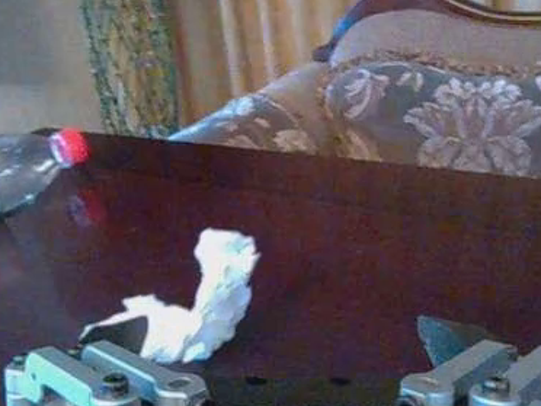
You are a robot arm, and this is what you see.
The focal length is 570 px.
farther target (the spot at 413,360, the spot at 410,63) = spot at 410,63
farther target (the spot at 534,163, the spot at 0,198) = spot at 534,163
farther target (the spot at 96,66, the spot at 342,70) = spot at 96,66
